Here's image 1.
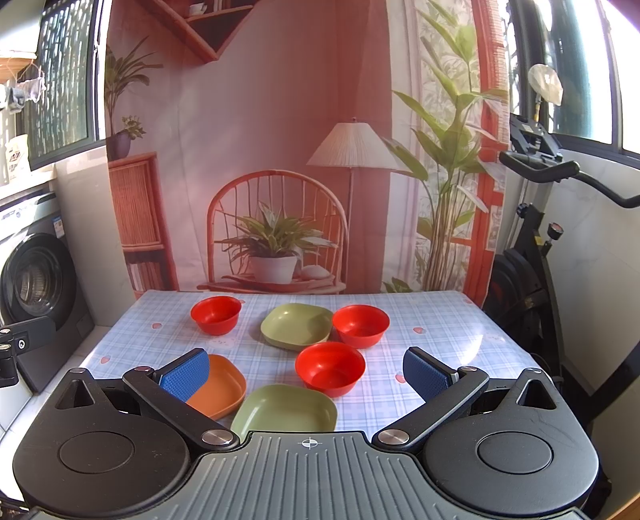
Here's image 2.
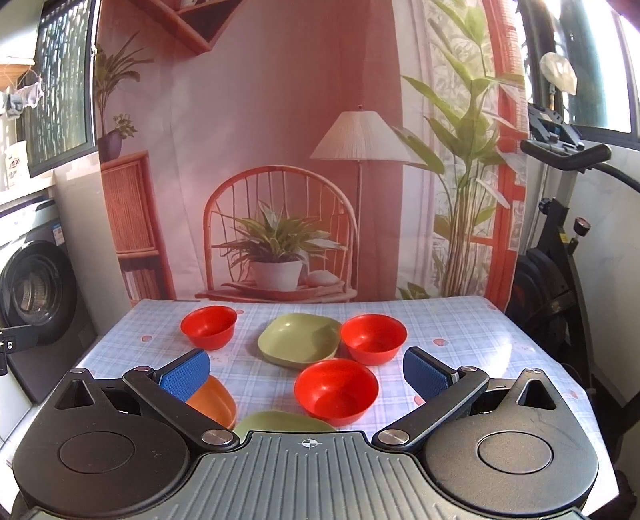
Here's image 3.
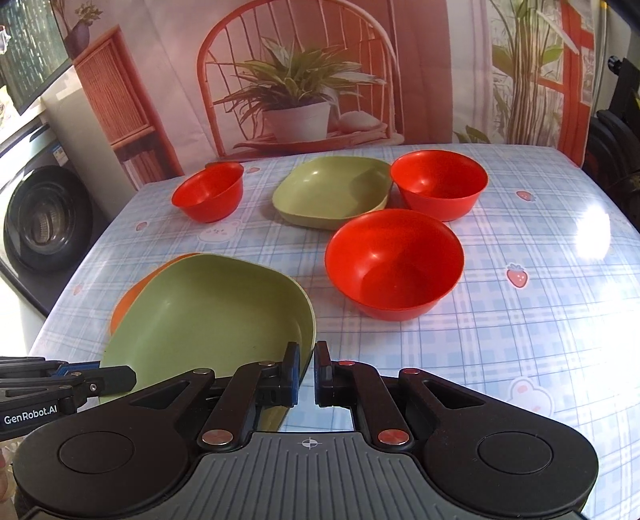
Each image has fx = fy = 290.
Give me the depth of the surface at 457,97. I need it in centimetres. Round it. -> 48
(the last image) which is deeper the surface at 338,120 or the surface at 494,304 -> surface at 338,120
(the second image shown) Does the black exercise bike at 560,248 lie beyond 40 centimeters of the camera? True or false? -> true
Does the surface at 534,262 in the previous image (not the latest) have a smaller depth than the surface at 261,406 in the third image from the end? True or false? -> false
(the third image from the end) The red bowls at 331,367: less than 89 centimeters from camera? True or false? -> true
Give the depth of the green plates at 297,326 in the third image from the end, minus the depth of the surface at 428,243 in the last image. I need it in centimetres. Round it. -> 40
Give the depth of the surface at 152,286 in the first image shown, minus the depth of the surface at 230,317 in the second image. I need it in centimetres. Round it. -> 32
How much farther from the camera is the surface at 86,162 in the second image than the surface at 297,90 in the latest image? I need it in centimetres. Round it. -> 54
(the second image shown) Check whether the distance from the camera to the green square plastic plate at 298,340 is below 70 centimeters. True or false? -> true
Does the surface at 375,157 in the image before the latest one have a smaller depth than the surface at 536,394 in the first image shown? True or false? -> false
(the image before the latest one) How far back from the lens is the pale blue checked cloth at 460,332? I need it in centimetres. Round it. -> 56
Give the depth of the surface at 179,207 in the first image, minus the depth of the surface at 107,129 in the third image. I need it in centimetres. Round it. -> 22
